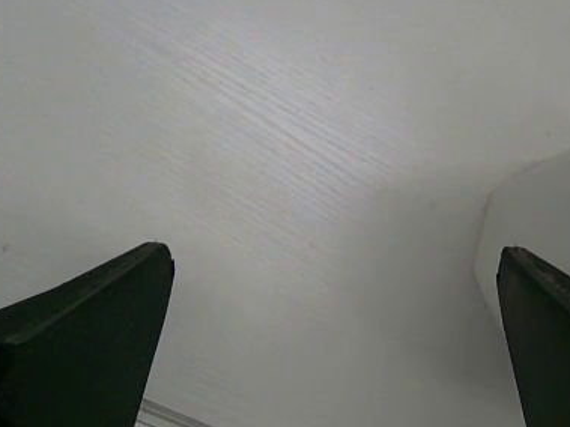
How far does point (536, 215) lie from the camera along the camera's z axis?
14.33 inches

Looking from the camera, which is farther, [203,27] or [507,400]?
[507,400]

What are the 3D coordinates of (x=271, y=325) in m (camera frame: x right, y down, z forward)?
(-0.008, 0.074, 0.400)

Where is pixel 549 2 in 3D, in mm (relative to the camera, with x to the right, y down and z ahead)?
(220, -176, 463)

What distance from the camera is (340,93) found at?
41.8 cm

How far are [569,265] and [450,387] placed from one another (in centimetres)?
15.5

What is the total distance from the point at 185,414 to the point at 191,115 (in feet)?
0.627

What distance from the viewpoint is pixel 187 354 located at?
38.7 cm

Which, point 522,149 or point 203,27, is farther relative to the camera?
point 522,149

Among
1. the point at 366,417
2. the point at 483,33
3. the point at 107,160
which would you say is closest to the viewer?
the point at 107,160

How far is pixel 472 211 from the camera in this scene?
438 mm

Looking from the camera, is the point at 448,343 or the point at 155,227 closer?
the point at 155,227

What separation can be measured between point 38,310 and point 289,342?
1.016ft

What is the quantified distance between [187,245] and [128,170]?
0.196 feet

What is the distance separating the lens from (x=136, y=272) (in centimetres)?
13.3

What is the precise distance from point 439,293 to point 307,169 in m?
0.135

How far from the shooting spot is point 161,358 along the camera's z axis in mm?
383

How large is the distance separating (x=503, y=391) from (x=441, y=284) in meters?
0.097

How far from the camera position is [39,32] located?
374 millimetres

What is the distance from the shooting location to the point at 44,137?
37.3 cm

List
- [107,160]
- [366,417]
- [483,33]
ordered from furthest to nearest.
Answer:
[483,33]
[366,417]
[107,160]

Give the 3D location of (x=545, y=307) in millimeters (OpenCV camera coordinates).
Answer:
(50, 18, 108)

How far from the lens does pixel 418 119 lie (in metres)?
0.431
